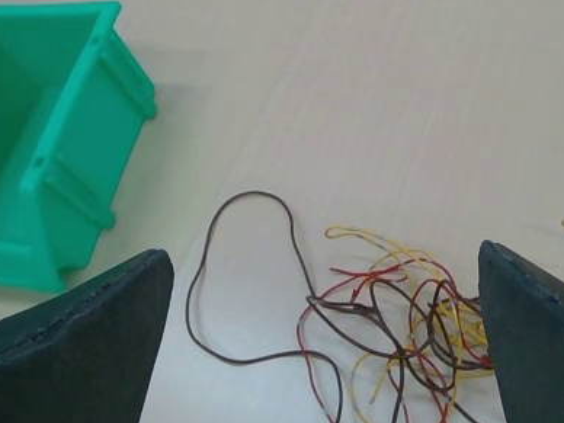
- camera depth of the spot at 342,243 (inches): 13.3
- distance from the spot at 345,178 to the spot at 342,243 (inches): 1.8
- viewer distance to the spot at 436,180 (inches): 13.4
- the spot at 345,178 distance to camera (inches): 14.2
